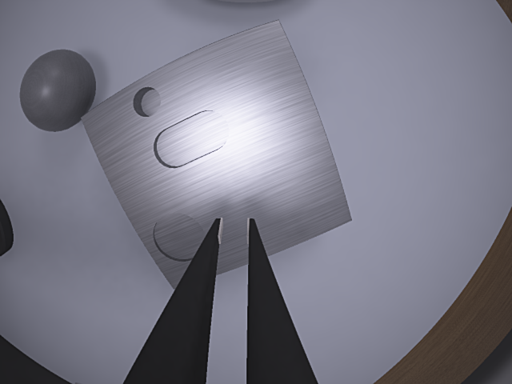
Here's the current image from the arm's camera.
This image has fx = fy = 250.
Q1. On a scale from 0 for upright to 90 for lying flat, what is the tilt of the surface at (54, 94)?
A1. about 53°

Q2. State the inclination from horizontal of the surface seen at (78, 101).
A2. about 76°

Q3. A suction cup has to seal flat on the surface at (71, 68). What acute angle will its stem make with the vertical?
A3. about 62°

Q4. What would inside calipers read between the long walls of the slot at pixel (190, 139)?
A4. about 0.026 meters

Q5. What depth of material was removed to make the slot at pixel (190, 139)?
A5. about 0.007 meters

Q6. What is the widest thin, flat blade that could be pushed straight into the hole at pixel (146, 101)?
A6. about 0.019 meters

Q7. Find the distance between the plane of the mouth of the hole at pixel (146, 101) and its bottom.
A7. about 0.015 meters

